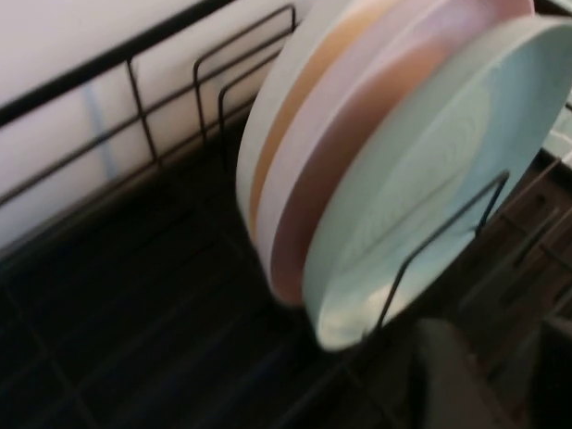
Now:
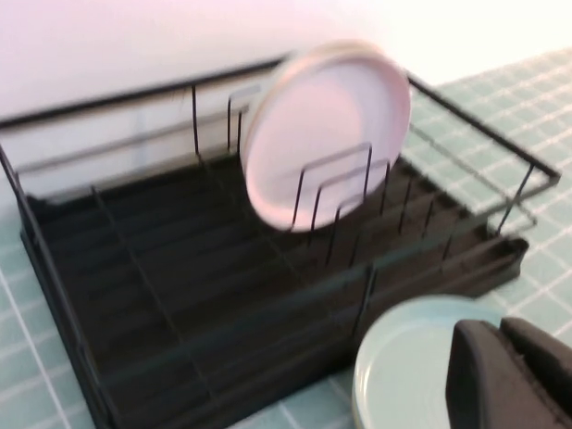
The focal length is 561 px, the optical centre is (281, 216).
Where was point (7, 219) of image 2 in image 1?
out of view
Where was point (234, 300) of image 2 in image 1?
out of view
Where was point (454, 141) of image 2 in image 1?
hidden
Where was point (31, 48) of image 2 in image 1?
out of view
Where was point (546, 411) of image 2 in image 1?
on the gripper
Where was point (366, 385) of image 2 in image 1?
out of view
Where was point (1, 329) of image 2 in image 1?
out of view
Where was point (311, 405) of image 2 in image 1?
out of view
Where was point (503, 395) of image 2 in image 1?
on the gripper
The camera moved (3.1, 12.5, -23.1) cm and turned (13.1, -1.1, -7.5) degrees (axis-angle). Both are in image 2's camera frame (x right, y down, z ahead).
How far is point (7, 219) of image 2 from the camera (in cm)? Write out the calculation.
In image 1: out of view, so can't triangulate
Estimated depth ≈ 61.1 cm
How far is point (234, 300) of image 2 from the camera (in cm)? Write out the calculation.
In image 1: out of view, so can't triangulate
Estimated depth ≈ 52.8 cm
